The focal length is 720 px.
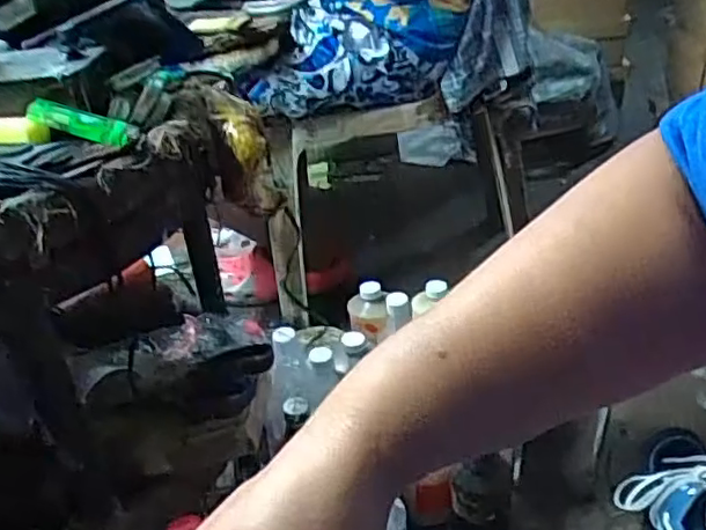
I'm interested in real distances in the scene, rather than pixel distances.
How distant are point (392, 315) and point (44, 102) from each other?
21.89 inches

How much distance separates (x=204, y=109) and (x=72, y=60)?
10.6 centimetres

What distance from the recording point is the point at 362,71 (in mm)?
947

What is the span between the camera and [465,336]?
0.276m

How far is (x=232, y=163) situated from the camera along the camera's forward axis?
59.3 cm

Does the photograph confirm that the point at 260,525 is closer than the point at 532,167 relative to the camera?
Yes

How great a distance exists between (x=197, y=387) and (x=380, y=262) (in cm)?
88.3

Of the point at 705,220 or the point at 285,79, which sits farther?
the point at 285,79

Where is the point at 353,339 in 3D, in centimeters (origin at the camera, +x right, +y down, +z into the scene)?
(0.1, 9.8, 94.7)

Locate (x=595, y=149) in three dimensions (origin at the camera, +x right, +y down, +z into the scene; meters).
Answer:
(0.561, -0.266, 1.668)

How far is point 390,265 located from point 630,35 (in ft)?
3.074

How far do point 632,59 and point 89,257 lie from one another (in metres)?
1.761

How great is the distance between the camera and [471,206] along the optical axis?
4.897ft

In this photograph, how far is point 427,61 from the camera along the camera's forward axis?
37.72 inches

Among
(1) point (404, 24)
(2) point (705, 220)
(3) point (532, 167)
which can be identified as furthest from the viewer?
(3) point (532, 167)

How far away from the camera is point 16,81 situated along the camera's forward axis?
0.537 meters

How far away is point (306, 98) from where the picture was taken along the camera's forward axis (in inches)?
37.82

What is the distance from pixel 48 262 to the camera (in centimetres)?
43.5

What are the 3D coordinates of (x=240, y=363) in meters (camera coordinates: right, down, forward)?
(-0.098, 0.086, 0.625)

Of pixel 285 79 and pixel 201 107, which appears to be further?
pixel 285 79

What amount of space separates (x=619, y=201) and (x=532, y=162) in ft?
4.535

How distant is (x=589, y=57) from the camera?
5.300 ft

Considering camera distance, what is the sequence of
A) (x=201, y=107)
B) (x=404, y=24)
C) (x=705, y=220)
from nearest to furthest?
(x=705, y=220)
(x=201, y=107)
(x=404, y=24)
